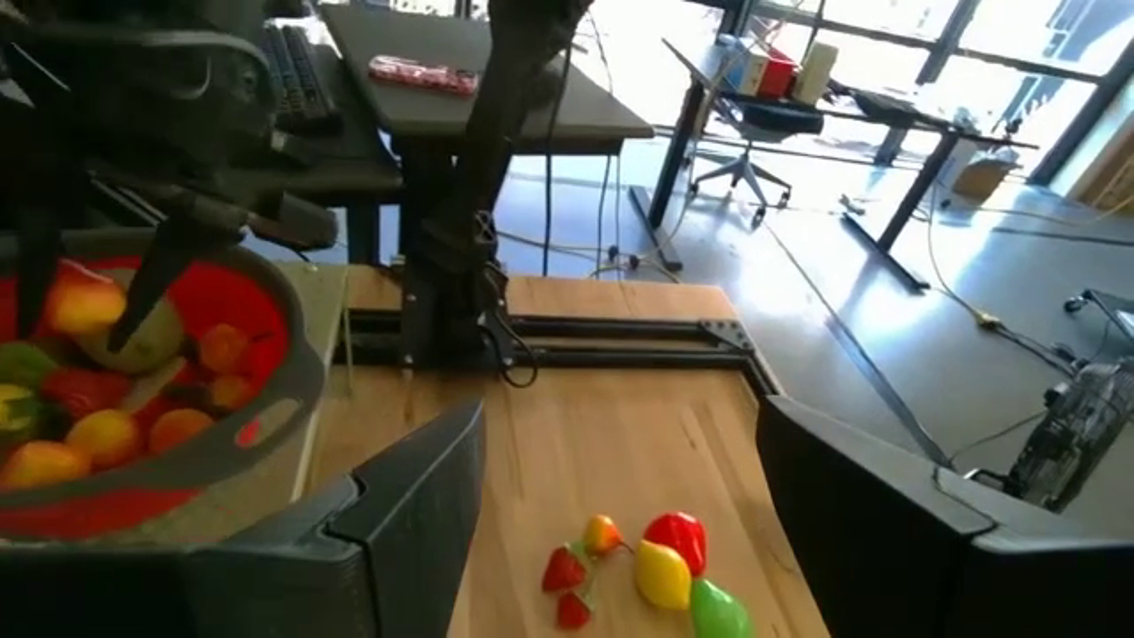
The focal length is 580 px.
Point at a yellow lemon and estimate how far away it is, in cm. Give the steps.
Location: (663, 578)
Edge pixels: (635, 575), (690, 575)
Size in pixels = 690 − 635 = 55 px
Physical size ≈ 4.5 cm
Distance from the camera = focal length × physical size / size in pixels = 580 × 4.5 / 55 = 47.5 cm
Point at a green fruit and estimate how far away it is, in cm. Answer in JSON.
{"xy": [155, 342], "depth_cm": 31.9}
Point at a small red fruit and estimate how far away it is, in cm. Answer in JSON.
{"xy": [564, 575], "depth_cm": 46.2}
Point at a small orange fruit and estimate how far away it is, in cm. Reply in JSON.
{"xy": [103, 435], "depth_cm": 27.5}
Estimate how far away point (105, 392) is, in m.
0.30
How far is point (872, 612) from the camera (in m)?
0.07
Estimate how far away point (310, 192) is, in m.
0.78
